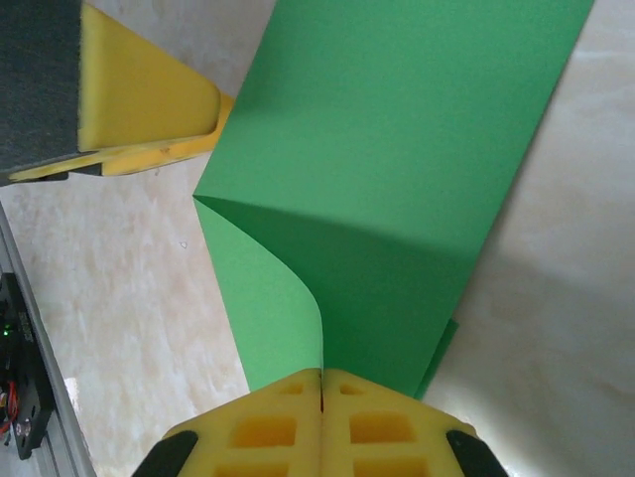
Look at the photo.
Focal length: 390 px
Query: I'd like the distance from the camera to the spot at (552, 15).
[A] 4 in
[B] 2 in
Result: A
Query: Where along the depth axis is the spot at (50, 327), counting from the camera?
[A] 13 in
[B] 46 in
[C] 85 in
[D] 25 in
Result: A
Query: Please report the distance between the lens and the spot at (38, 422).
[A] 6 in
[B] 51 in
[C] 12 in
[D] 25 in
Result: C
